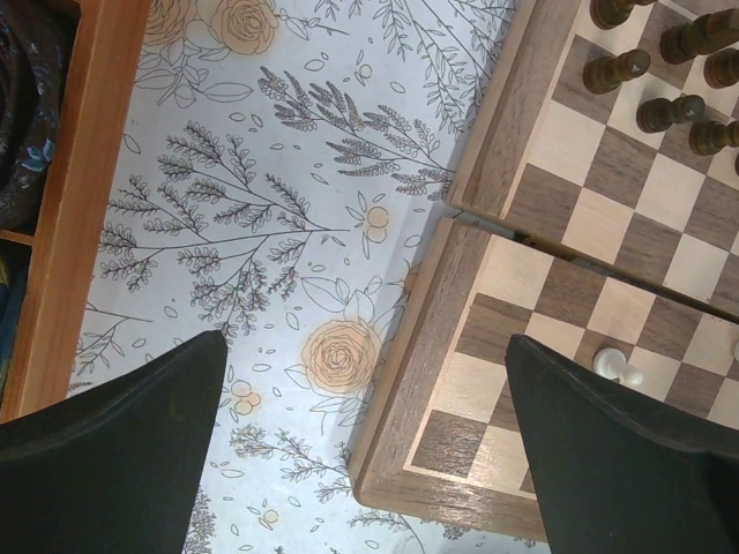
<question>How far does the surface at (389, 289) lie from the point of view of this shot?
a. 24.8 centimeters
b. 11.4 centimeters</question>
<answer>a</answer>
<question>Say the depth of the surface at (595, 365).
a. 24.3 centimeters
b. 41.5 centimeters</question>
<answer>a</answer>
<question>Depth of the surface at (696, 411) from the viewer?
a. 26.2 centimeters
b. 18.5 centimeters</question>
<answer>a</answer>
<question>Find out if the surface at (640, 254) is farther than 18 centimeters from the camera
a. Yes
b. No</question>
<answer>a</answer>
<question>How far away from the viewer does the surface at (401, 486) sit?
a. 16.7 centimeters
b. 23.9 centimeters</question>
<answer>b</answer>
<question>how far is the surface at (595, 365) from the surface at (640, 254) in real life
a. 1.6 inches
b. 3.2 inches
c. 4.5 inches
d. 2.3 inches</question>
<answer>d</answer>
